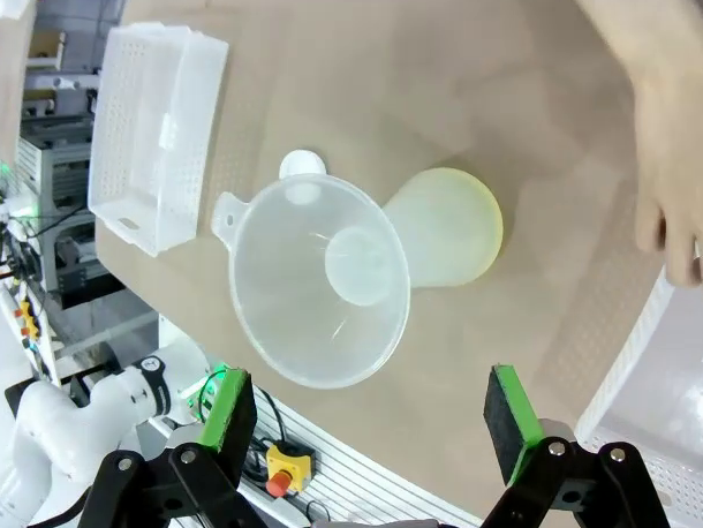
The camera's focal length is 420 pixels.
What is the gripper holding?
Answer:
The gripper isn't holding anything; its jaws are open and empty.
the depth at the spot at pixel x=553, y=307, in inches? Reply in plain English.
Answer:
That's 13.2 in.
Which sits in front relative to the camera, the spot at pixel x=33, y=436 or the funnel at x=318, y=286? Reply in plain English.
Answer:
The funnel at x=318, y=286 is closest.
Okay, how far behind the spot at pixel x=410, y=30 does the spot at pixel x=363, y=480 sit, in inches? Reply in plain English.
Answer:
by 13.5 in
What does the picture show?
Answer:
A tan work surface holds a translucent funnel-like container, a pale yellowish cup-like object and white plastic baskets, with a person's hand at the right and a white robot arm in the background.
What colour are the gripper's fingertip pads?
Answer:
The fingertip pads are green.
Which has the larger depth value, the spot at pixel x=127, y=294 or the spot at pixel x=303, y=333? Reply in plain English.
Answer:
That's the spot at pixel x=127, y=294.
